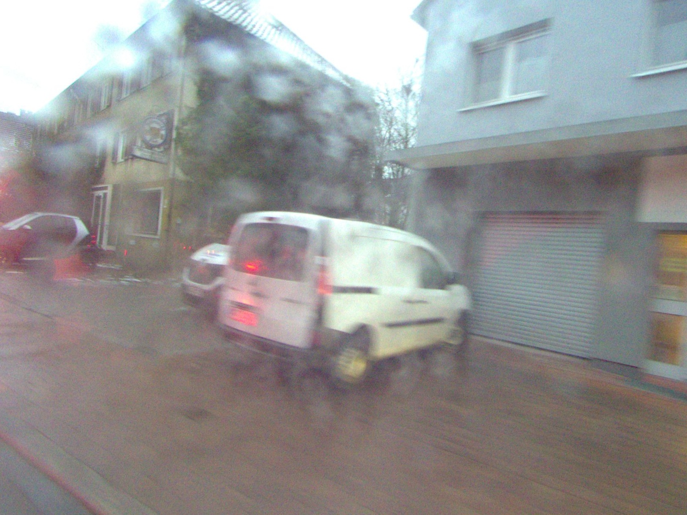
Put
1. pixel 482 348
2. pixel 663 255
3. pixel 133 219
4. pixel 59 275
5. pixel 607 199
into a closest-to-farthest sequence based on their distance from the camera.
pixel 663 255 < pixel 607 199 < pixel 482 348 < pixel 59 275 < pixel 133 219

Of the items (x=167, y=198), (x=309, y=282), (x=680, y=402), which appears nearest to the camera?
(x=309, y=282)

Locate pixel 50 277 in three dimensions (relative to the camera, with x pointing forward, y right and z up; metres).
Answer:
(10.56, -7.08, -0.47)

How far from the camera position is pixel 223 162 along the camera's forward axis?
14.0m

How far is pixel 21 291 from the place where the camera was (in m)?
8.38

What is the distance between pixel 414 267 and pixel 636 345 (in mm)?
3491

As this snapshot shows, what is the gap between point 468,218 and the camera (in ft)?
26.1

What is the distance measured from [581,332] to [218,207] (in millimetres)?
11145

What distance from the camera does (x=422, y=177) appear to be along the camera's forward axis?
343 inches

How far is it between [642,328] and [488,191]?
322 cm

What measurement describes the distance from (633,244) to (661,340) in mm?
1369

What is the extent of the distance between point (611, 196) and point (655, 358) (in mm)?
2350

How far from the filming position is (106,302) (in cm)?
822

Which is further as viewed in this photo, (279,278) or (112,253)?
(112,253)

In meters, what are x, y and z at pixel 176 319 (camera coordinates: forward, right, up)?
(7.16, -2.77, -1.00)

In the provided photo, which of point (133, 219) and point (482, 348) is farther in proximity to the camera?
point (133, 219)

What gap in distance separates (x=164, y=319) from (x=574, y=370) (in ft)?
21.1

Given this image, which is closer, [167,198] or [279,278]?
[279,278]

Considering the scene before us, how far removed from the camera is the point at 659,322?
5858 millimetres

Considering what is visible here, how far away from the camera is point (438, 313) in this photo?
5837mm

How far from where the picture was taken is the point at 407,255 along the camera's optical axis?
5282mm

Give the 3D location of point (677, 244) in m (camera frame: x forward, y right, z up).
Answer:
(5.76, 4.70, 0.17)

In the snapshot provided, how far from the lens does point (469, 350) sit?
22.1 feet
